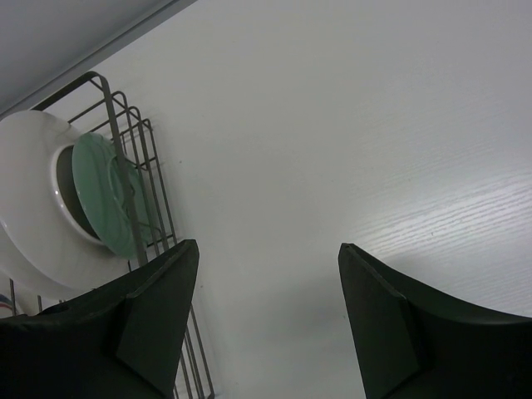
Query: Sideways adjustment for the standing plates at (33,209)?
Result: left: 20.7 centimetres
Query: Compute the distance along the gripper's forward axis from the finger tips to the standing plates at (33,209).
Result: about 10.5 centimetres
